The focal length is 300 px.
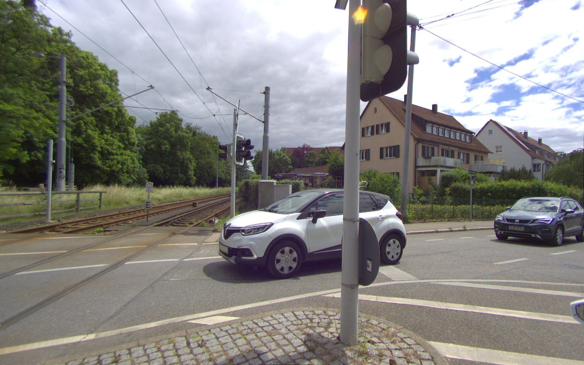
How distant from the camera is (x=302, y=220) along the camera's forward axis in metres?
5.33

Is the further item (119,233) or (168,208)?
(168,208)

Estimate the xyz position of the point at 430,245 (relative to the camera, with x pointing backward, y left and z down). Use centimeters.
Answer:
(-813, -371, 157)

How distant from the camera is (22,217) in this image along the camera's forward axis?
10826 millimetres

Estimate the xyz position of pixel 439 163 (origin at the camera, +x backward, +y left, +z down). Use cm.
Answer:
(-2991, -1454, -200)

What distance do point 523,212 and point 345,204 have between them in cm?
1063

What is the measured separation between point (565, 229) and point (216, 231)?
1192 centimetres

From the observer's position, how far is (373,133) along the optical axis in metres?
35.6

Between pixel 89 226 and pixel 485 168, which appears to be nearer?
pixel 89 226

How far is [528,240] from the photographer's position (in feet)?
32.1

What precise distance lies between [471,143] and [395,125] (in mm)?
13590

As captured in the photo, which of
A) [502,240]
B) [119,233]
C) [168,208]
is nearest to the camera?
[119,233]

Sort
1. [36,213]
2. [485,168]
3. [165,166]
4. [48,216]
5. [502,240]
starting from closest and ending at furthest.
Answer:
[502,240], [48,216], [36,213], [485,168], [165,166]

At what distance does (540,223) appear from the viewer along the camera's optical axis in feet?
32.2

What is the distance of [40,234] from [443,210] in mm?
18038

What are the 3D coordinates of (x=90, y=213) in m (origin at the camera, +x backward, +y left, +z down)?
(-13.19, 8.98, 1.22)

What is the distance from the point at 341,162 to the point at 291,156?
2412 inches

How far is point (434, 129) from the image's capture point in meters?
38.4

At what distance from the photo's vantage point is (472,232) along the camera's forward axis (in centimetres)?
1139

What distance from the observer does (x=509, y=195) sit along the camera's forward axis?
23.7 metres

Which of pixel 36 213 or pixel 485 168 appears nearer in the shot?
pixel 36 213

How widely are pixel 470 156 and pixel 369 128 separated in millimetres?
14333

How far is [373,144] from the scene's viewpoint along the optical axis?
35635 millimetres
